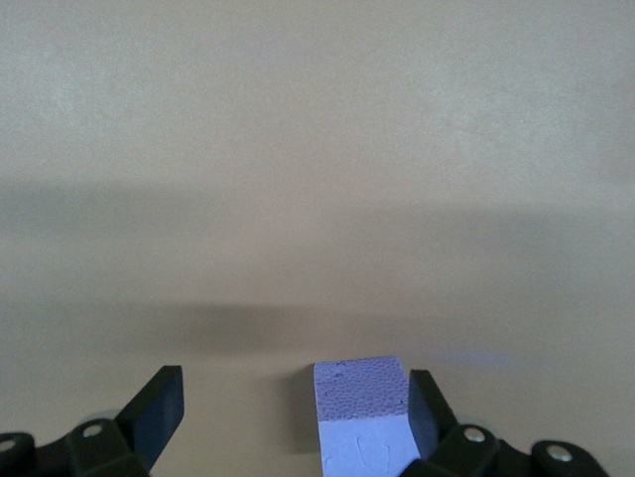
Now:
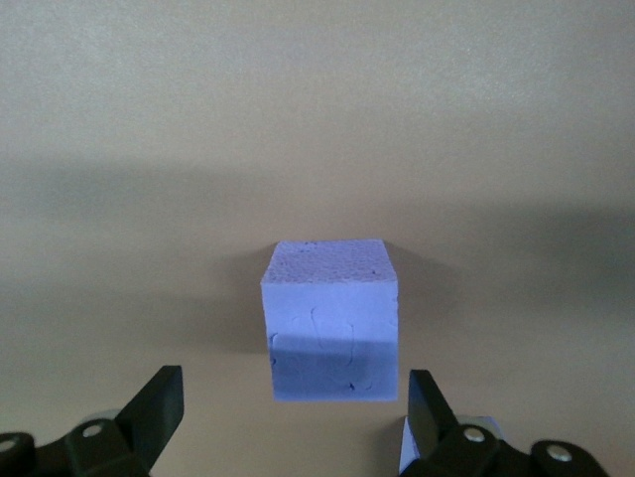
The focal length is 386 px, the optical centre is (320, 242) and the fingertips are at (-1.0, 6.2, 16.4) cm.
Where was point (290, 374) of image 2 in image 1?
out of view
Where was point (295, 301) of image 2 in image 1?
[345, 434]
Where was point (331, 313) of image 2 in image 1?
[372, 439]
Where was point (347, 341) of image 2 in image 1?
[385, 458]
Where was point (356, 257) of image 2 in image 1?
[383, 383]
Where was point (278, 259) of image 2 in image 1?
[321, 389]
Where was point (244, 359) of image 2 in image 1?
[298, 459]
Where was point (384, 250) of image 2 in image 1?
[403, 372]
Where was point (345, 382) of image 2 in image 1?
out of view
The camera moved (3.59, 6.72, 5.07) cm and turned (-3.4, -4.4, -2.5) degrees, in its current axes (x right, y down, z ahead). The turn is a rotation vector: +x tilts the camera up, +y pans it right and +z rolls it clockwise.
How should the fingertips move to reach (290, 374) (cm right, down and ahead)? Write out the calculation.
Match in image 1: out of view, so can't triangulate
Depth by eye ≈ 17.2 cm
Right of the camera = (x - centre x) * depth / focal length = (290 - 320) * 17.2 / 386 = -1.3 cm
Down from the camera = (y - centre y) * depth / focal length = (374 - 242) * 17.2 / 386 = 5.9 cm
From the fingertips = (right, down, depth) - fingertips = (-1.3, 5.9, 17.2) - (-1.0, 6.2, 16.4) = (-0.3, -0.3, 0.8) cm
Between the fingers? maybe
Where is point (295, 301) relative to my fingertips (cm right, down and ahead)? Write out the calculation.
Match in image 1: (345, 434)
Lens distortion: small
Without the rotation = (345, 434) rotated by (3.4, 4.4, 2.5) degrees = (366, 409)
Parallax in y = 409 - 301 = 108 px
Pixels from centre = 409 - 242 = 167 px
Depth = (focal length * move down - pixels from centre * move ahead) / parallax = (386 * 6.72 - 167 * 5.07) / 108 = (2593.92 - 846.69) / 108 = 1747.23 / 108 = 16.2 cm
Right of the camera = (x - centre x) * depth / focal length = (295 - 320) * 16.2 / 386 = -1.0 cm
Down from the camera = (y - centre y) * depth / focal length = (301 - 242) * 16.2 / 386 = 2.5 cm
From the fingertips = (right, down, depth) - fingertips = (-1.0, 2.5, 16.2) - (-1.0, 6.2, 16.4) = (0.0, -3.7, -0.2) cm
Between the fingers? no
